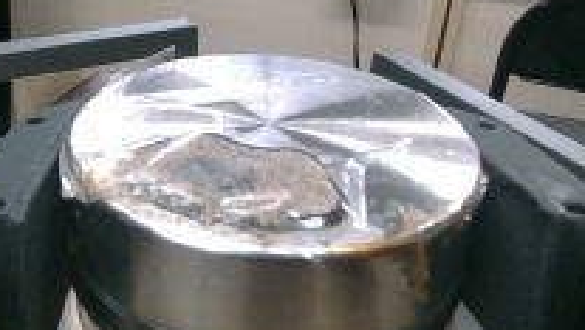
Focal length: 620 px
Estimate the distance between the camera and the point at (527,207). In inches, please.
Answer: 3.2 in
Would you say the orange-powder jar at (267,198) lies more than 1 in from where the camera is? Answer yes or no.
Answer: yes
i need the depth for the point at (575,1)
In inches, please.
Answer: 33.8 in
